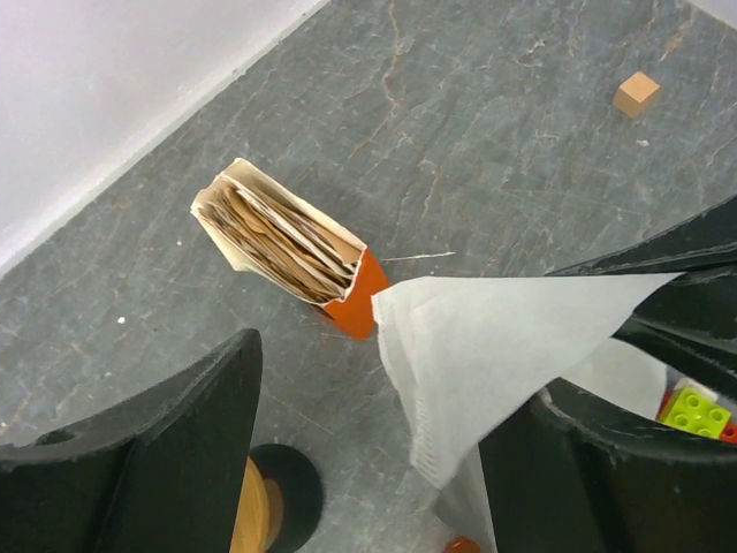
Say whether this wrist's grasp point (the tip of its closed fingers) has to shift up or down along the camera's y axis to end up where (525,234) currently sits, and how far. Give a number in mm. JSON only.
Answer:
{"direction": "up", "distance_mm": 57}

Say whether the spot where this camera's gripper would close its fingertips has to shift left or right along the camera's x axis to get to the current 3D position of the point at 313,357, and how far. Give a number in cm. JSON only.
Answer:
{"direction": "left", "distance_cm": 4.8}

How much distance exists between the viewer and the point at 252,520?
28.4cm

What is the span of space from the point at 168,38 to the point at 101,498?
568mm

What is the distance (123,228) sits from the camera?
54.4 centimetres

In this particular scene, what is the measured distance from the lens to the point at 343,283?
35.5cm

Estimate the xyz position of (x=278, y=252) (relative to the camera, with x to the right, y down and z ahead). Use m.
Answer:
(-0.065, -0.017, 0.359)

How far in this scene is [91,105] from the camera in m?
0.519

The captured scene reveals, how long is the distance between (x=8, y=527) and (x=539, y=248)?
0.441 metres

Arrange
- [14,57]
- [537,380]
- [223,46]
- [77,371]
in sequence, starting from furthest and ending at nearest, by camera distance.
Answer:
[223,46]
[77,371]
[14,57]
[537,380]

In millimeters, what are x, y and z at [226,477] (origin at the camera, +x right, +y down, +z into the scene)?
(-32, 45, 111)

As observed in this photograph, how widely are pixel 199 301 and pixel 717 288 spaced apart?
0.465 metres

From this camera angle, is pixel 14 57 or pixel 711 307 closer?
pixel 711 307

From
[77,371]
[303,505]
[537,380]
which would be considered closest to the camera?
[537,380]

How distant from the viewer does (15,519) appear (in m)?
0.050

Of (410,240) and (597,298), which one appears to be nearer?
(597,298)

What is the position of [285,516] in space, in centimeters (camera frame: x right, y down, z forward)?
(-6.3, 18.2, 37.4)

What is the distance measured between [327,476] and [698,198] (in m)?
0.400

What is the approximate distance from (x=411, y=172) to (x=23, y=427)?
465 mm

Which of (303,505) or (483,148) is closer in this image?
(303,505)

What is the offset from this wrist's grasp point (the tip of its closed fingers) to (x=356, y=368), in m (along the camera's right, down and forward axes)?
(-0.009, 0.063, 0.296)

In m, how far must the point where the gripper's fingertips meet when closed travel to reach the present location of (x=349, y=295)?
0.194

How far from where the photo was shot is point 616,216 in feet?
1.443

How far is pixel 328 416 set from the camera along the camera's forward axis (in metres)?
0.437

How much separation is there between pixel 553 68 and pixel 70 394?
0.584 m

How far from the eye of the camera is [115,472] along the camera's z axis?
63mm

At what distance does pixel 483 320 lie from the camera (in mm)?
126
